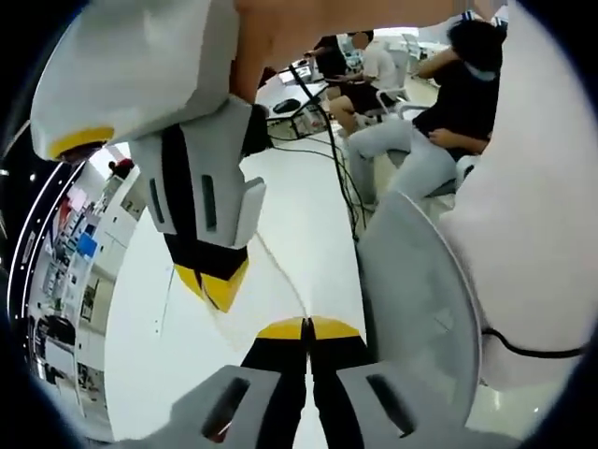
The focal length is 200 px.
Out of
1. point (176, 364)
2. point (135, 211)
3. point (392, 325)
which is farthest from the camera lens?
point (135, 211)

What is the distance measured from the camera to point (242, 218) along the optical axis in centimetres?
8.3

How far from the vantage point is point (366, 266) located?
0.37 metres

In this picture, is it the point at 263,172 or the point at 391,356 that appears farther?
the point at 263,172

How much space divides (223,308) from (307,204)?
0.42 m

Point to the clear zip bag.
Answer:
(273, 273)

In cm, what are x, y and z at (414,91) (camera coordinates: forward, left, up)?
(221.8, -172.2, 208.9)

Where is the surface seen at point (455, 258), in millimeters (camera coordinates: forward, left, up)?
(183, -180, -41)

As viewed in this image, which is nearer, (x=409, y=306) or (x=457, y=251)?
(x=457, y=251)

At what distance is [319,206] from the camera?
498mm

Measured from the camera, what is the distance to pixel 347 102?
1.44m

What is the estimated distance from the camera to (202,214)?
0.08 meters

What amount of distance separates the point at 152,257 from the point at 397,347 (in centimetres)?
87.3

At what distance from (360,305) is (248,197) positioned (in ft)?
1.05

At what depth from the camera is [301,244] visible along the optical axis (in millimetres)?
450

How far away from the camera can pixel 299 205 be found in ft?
1.72

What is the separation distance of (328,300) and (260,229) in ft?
0.87

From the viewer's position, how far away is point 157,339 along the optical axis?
1.335 ft
